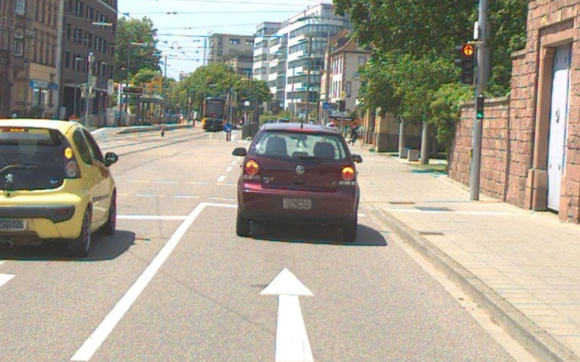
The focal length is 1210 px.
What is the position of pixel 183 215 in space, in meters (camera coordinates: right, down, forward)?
(-1.61, 0.50, 18.31)

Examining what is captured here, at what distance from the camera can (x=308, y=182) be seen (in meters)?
15.7

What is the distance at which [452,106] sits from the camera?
32.3m

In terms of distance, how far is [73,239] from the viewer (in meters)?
13.3

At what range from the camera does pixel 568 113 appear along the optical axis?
21072mm

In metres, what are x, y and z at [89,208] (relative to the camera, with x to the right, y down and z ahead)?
(-2.18, 0.28, 13.33)

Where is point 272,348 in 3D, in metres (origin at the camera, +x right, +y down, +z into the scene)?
(-0.12, 1.10, 8.41)

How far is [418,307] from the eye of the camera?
10322mm

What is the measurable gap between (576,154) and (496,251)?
19.2ft

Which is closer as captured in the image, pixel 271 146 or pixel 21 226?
pixel 21 226

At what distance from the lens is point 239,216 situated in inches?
747

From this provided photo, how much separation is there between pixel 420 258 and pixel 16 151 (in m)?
4.74

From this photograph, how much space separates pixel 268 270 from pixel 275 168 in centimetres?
326

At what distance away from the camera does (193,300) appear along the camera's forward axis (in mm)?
10513

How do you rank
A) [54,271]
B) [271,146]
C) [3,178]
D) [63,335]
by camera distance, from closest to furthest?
[63,335] → [54,271] → [3,178] → [271,146]

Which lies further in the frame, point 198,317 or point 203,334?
point 198,317

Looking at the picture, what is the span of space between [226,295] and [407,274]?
2.53m

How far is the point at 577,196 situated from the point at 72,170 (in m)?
8.97

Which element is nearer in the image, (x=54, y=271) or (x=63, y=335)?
(x=63, y=335)

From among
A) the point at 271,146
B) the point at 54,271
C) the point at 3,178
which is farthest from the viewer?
the point at 271,146

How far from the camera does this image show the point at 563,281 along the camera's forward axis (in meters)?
11.2

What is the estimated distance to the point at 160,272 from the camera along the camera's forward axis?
12.3 metres

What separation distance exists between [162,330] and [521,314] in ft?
9.00
